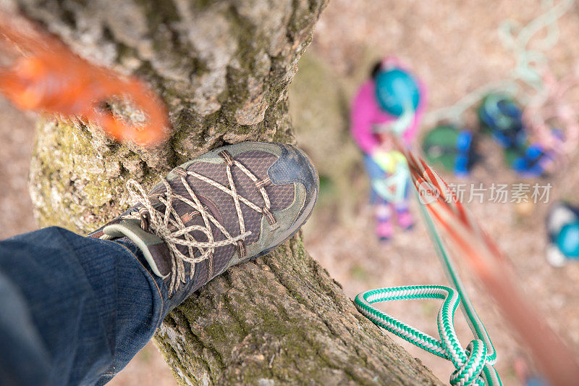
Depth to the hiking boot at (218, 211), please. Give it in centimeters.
49.7 centimeters.
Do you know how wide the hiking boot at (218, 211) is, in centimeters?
Something like 12.8 centimeters.
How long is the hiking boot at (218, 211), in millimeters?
It comes to about 270 millimeters.
